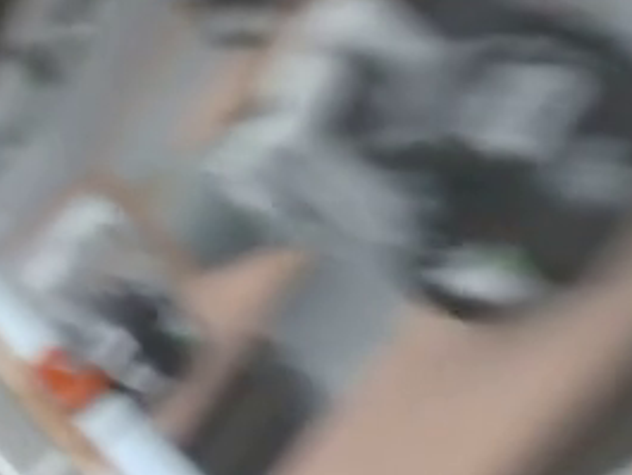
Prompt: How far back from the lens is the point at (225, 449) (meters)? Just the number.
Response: 0.314

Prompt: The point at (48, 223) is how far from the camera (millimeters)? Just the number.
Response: 317

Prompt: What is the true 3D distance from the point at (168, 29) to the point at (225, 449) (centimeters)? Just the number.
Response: 9.7

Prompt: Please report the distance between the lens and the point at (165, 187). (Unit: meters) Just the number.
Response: 0.322

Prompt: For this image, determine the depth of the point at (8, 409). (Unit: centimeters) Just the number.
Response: 32.5

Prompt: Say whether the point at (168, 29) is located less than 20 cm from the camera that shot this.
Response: no

